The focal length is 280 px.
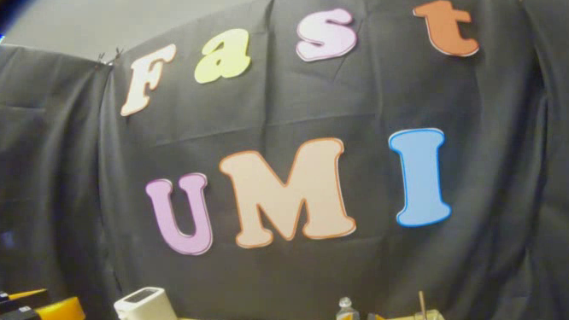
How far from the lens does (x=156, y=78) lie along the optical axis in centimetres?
89.7

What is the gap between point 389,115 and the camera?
75.4cm

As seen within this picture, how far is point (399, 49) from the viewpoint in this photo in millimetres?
753

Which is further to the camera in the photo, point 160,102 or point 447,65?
point 160,102

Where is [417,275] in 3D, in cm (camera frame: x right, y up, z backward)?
(40.7, -41.3, -71.7)

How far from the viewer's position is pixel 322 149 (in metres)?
0.80

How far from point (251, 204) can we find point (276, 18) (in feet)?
2.39

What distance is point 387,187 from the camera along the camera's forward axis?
0.76 metres

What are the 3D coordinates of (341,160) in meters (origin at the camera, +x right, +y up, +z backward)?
(0.164, -0.002, -0.784)

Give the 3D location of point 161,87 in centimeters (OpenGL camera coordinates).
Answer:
(-46.1, 30.5, -89.6)

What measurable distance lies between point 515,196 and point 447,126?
364 millimetres

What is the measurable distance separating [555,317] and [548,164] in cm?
59.4

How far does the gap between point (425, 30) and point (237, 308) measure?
4.104ft

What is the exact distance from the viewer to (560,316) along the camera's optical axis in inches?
14.27

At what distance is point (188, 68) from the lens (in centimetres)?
89.4

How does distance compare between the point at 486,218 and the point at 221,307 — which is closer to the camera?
the point at 486,218

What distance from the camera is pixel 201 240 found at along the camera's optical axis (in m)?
0.85

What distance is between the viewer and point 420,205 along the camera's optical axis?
2.377 ft

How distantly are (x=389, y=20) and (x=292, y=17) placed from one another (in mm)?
328

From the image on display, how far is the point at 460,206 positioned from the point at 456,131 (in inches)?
10.63
